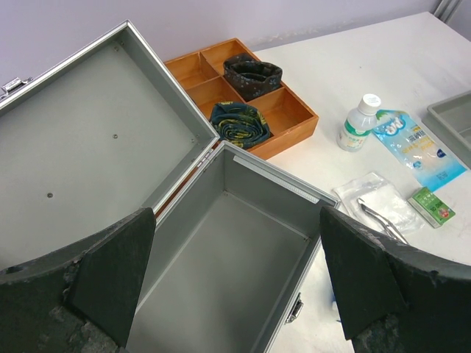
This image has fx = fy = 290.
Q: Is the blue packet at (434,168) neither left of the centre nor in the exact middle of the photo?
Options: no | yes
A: yes
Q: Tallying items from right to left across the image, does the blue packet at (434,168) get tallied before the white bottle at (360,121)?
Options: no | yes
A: yes
